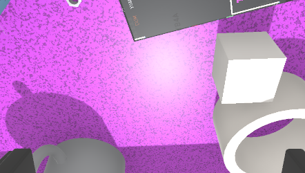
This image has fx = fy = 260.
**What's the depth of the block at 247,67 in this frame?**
Around 177 mm.

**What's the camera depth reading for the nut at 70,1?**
Around 185 mm.

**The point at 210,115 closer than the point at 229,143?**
No.

